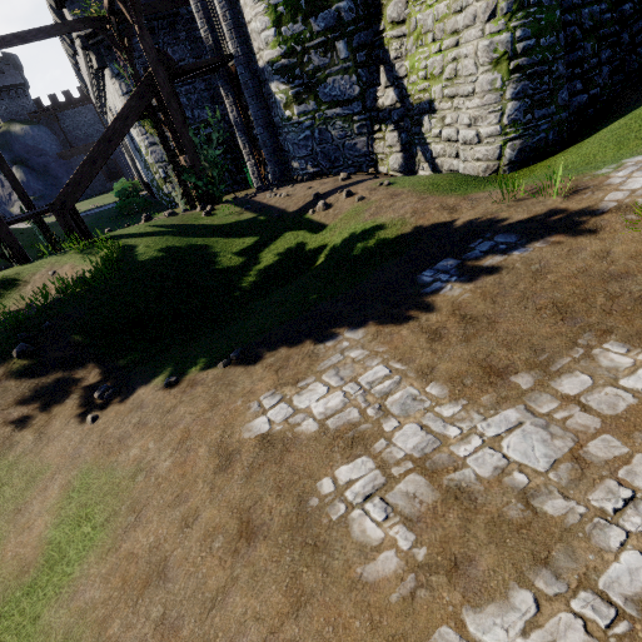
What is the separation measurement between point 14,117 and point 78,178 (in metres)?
55.3

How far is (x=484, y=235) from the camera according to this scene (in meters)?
6.37

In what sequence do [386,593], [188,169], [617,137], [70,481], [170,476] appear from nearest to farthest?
[386,593] → [170,476] → [70,481] → [617,137] → [188,169]

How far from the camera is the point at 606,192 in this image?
5.95 m

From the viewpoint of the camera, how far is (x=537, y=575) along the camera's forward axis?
7.53ft

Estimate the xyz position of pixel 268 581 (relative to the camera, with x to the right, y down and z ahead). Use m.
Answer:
(-0.39, 1.92, 2.81)

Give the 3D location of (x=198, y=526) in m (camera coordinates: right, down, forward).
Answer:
(-1.10, 1.86, 3.50)

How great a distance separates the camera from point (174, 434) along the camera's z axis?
471cm

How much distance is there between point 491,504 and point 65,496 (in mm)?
4585

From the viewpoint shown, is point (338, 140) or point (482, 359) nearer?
point (482, 359)

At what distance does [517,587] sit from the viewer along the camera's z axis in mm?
2269

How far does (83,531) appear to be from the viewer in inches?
157

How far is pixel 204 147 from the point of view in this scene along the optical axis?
13974 millimetres

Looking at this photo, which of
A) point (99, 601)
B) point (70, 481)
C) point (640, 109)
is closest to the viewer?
point (99, 601)

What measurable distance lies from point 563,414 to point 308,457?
228 centimetres

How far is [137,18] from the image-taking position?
12229mm

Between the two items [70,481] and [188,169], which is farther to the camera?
[188,169]

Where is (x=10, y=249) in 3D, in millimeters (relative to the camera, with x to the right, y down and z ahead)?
(-9421, -2108, 12594)

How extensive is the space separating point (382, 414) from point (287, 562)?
5.33ft

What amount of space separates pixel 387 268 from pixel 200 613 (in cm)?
541

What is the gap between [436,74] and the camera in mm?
10855

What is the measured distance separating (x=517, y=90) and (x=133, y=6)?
10.7 meters

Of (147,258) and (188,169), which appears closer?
(147,258)
